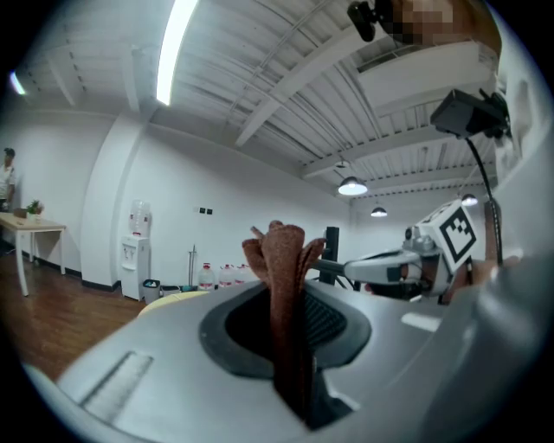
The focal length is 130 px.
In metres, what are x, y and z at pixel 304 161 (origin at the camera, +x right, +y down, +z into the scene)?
(0.628, -1.337, 3.011)

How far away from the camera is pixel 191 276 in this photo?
1.681 metres

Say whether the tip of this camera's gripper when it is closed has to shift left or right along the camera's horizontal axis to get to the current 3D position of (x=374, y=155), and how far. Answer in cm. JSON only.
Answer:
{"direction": "right", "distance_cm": 166.7}

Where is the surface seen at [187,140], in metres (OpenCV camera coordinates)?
(-1.492, -1.244, 1.716)

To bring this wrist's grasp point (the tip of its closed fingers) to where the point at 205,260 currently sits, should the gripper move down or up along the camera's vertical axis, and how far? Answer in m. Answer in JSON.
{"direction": "down", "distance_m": 0.649}

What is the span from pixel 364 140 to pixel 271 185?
201.9 cm

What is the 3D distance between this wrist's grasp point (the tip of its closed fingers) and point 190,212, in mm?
2134

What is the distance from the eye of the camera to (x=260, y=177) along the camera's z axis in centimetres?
253.5

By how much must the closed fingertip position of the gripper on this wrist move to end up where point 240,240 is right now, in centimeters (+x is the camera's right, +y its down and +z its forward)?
(-67.5, 36.5, 210.7)

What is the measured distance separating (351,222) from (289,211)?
331.9 centimetres

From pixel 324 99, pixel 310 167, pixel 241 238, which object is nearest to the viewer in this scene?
pixel 324 99

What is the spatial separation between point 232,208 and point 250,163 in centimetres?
95.5

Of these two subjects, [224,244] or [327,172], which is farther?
[327,172]

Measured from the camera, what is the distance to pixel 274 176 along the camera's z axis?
2.739 meters

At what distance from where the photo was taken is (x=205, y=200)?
1916mm

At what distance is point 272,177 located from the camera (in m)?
2.696

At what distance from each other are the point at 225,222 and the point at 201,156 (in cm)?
119.2

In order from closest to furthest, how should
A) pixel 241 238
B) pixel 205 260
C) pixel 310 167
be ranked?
pixel 205 260 < pixel 241 238 < pixel 310 167

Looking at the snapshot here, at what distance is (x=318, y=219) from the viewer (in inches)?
140.32

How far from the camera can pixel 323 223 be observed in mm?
3703

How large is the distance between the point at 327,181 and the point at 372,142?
207.5 centimetres

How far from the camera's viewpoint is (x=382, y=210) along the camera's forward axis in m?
3.286

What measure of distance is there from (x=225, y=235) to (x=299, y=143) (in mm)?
2214

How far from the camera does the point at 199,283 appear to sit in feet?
5.359

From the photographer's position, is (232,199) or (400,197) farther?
(400,197)

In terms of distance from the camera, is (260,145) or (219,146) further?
(260,145)

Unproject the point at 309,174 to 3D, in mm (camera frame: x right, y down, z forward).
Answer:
(748, -1013, 3028)
